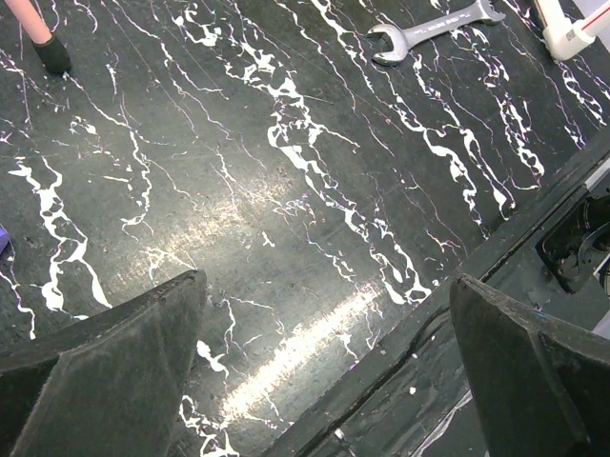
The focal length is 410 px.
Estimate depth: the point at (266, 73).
39.5 centimeters
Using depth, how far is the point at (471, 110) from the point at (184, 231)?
34.5 centimeters
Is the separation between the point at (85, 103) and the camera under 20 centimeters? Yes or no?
No
